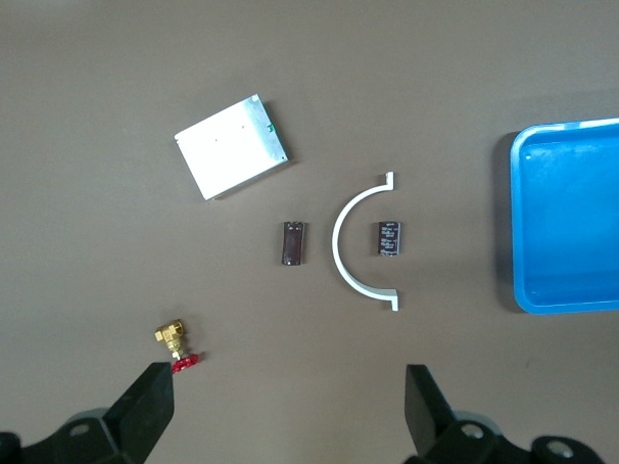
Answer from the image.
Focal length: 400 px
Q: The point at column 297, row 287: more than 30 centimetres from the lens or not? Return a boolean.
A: true
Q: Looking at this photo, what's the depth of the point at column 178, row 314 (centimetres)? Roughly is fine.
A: Along the camera's viewing axis, the point at column 178, row 314 is 62 centimetres out.
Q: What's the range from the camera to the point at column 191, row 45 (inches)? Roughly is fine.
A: The point at column 191, row 45 sits 23 inches from the camera.
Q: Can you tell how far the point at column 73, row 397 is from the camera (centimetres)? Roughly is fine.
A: The estimated depth of the point at column 73, row 397 from the camera is 64 centimetres.
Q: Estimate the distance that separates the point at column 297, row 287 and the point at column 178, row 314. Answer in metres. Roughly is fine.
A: The actual distance between the point at column 297, row 287 and the point at column 178, row 314 is close to 0.19 metres.
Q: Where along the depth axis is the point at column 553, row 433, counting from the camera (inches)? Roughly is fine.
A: Measured from the camera, the point at column 553, row 433 is 24 inches away.
